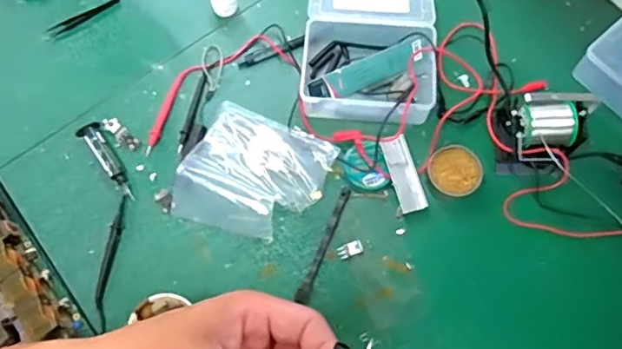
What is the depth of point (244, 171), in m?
0.693
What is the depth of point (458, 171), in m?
0.686
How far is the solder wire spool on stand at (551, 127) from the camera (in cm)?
66.9
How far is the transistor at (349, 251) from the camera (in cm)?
68.3
